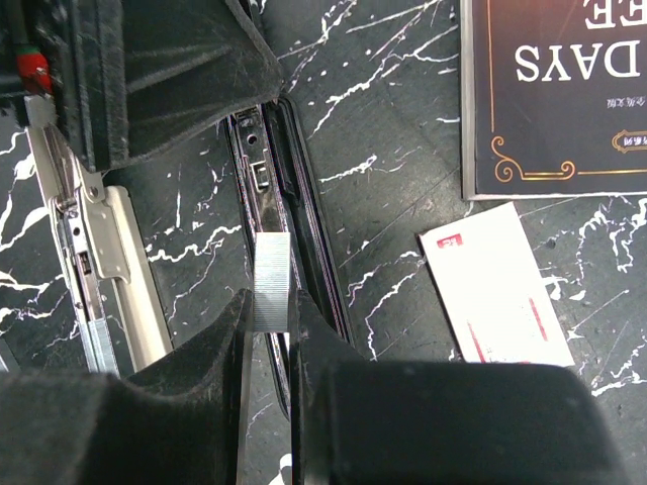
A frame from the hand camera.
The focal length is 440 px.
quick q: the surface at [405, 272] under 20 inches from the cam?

Yes

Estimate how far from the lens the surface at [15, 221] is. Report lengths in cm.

23.5 centimetres

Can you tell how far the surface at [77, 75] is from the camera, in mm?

99 millimetres

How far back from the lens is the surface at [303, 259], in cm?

20.0 centimetres

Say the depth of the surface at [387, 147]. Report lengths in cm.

19.8 centimetres

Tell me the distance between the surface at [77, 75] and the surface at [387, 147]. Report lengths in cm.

13.1 centimetres

